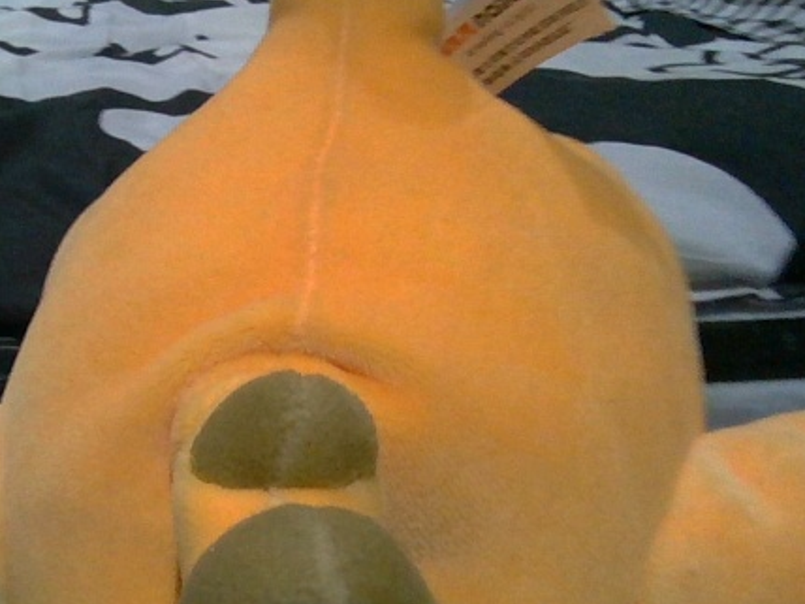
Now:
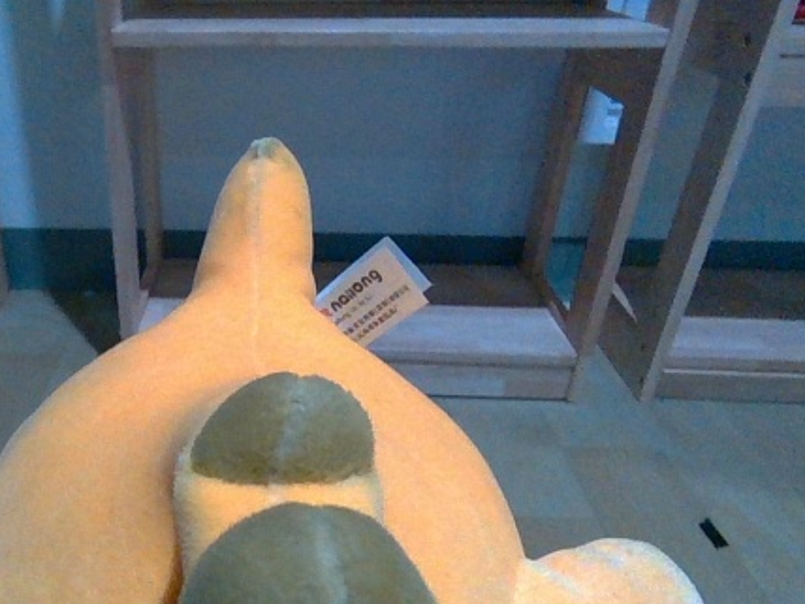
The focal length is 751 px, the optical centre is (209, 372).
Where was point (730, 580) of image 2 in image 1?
hidden
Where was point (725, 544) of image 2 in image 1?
hidden
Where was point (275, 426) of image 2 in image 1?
moved
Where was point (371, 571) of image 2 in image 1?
on the gripper
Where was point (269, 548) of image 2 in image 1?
on the gripper
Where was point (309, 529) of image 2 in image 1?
on the gripper
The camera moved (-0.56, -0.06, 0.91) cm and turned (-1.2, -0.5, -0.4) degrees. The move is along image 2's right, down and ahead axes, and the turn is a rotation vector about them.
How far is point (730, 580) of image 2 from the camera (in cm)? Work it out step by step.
Match in image 1: hidden, so can't triangulate
Estimated depth ≈ 78.9 cm
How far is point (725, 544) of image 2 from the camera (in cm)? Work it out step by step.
Match in image 1: hidden, so can't triangulate
Estimated depth ≈ 83.4 cm
